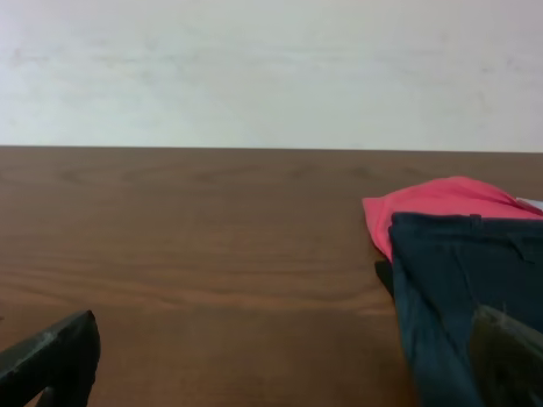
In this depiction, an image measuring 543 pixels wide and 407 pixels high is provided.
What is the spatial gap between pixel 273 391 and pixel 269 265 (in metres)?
0.132

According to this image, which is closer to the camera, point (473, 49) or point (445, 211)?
point (445, 211)

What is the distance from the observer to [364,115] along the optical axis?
582mm

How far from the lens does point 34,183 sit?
53.0 cm

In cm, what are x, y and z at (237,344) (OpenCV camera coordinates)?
(-2.6, 11.0, 29.4)

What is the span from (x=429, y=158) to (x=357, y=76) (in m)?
0.171

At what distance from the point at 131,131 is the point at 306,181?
30.6 cm

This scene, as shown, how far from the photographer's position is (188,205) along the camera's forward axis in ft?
1.552

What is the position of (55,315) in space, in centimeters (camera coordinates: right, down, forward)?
(-18.3, 9.5, 32.2)

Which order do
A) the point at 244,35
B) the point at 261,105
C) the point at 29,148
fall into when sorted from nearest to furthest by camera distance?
the point at 244,35 → the point at 261,105 → the point at 29,148

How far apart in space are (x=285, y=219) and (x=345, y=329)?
0.554ft

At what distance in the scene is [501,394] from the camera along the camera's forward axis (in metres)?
0.081

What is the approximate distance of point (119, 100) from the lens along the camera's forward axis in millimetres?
595

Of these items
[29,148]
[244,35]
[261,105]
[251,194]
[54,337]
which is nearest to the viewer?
[54,337]

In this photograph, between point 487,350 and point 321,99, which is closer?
point 487,350

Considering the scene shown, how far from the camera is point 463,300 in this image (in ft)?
0.866

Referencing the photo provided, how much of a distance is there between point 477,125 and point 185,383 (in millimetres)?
552

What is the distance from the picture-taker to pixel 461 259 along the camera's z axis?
304 mm

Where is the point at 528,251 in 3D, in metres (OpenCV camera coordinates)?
(0.223, 0.042, 0.319)

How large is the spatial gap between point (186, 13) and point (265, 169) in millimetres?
244

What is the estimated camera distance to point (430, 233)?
0.346 meters

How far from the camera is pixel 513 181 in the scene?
0.514 metres

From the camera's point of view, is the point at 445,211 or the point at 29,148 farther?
the point at 29,148
